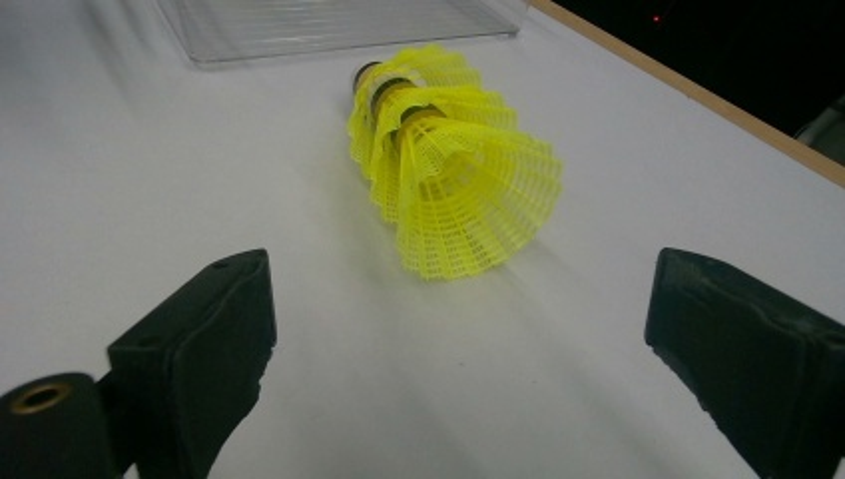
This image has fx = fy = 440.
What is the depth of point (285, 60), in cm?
26.2
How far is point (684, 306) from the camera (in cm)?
8.2
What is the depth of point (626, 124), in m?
0.290
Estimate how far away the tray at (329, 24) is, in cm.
32.1
